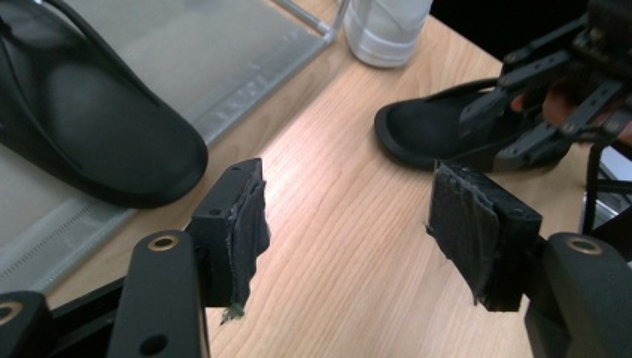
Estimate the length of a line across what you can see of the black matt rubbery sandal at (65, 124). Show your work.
Physical size ≈ 10.1 cm
Endpoints: (30, 160), (125, 65)
Size in pixels = √((125 - 30)² + (160 - 65)²) = 134 px
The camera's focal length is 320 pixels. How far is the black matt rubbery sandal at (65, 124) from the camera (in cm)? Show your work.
Distance from the camera = focal length · physical size / size in pixels = 320 · 10.1 / 134 = 24.1 cm
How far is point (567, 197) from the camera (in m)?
0.388
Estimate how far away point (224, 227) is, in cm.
7.3
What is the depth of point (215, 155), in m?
0.299
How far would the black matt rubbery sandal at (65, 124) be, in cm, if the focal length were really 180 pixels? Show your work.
Distance from the camera = focal length · physical size / size in pixels = 180 · 10.1 / 134 = 13.6 cm
